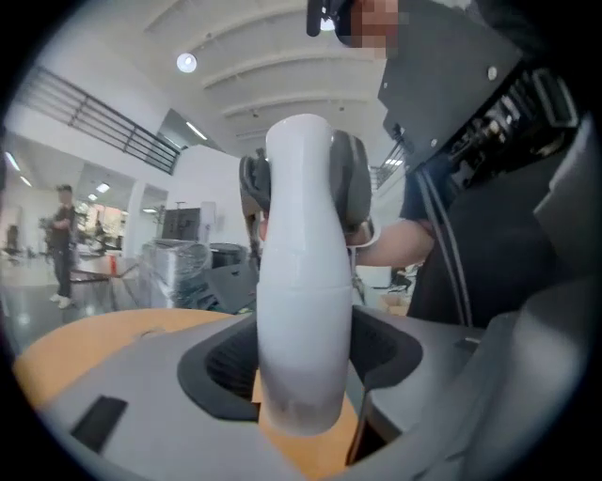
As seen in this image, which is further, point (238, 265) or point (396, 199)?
point (396, 199)

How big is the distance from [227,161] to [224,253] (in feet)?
8.940

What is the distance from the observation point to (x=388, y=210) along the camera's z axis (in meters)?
4.064

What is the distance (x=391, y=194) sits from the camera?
141.86 inches

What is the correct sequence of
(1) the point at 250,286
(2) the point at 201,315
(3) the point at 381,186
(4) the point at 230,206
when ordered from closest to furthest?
(2) the point at 201,315 → (1) the point at 250,286 → (4) the point at 230,206 → (3) the point at 381,186

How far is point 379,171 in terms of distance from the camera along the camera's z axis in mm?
4685

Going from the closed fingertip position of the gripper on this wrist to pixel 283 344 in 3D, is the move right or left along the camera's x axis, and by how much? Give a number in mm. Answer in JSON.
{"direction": "left", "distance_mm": 30}

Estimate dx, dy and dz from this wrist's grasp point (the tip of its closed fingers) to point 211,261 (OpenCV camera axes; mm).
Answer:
(-1091, 251, 1430)

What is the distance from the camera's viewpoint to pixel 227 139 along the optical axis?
19.045ft

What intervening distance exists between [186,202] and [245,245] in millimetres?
2291

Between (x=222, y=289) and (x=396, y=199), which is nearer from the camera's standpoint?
(x=222, y=289)

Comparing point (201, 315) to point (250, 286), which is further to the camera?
point (250, 286)

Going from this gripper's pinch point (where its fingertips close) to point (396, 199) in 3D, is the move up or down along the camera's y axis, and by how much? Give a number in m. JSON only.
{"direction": "up", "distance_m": 1.110}

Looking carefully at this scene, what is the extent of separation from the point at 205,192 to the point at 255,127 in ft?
17.152

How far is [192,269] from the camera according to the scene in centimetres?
122.6

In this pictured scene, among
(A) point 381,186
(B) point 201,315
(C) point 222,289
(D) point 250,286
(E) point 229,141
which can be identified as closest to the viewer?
(B) point 201,315

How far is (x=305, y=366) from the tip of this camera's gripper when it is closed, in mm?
132

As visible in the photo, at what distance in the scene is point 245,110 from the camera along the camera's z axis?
484.8 centimetres

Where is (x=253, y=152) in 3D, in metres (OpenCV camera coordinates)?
(-2.912, -5.237, 7.802)

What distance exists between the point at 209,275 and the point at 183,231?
2579 mm

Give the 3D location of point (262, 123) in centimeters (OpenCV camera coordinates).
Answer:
(-185.7, -562.7, 578.9)

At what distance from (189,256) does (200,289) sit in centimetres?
39.3

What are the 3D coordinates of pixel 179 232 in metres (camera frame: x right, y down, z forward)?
(-2.724, -0.093, 2.611)

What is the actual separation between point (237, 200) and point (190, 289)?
240.3 centimetres

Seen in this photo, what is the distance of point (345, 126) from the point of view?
5593mm

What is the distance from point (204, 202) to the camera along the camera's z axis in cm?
254.2

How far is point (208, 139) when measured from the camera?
15.952ft
